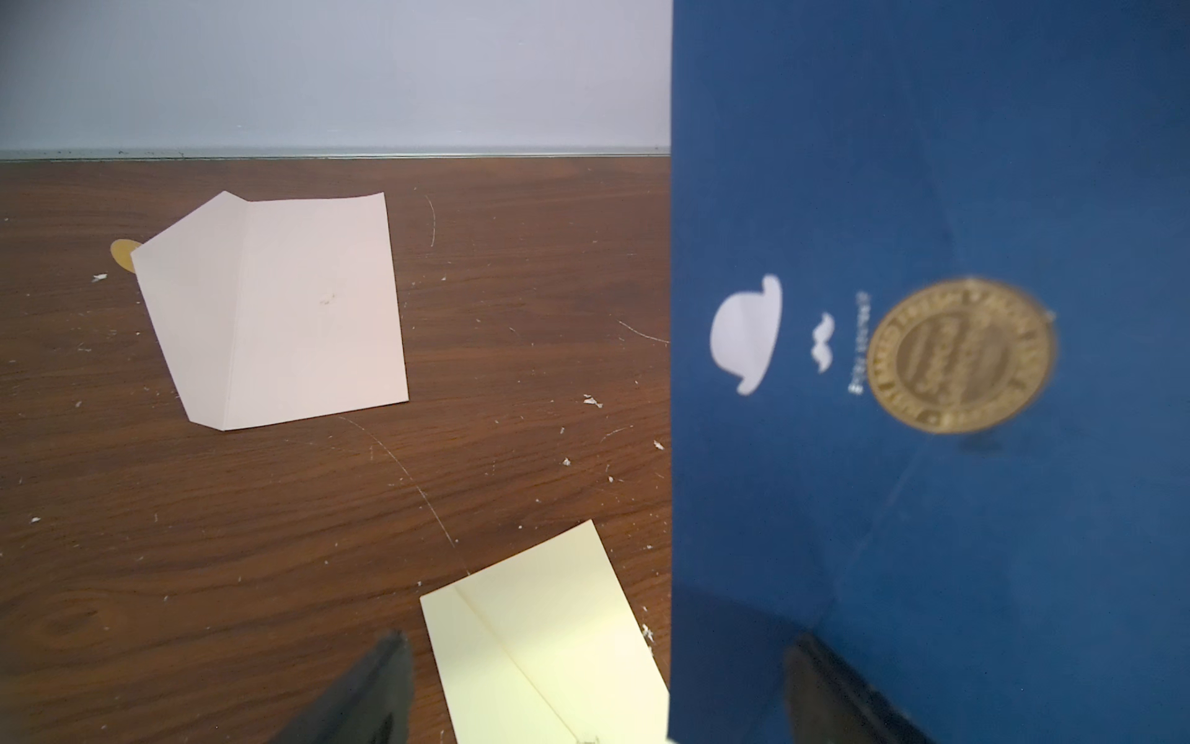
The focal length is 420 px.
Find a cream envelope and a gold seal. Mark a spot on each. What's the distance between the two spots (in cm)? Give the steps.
Cream envelope: pixel (547, 670), depth ≈ 23.2 cm
Gold seal: pixel (960, 349), depth ≈ 6.8 cm
Gap in the image plane ≈ 17.0 cm
Depth gap = 23.2 - 6.8 = 16.4 cm
Straight-line distance = √(gap in the image plane² + depth gap²) = √(17.0² + 16.4²) = 23.6 cm
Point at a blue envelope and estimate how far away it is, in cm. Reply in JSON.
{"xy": [907, 146], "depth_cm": 6.4}
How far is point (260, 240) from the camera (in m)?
0.348
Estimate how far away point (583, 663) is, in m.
0.237
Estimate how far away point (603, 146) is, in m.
0.505
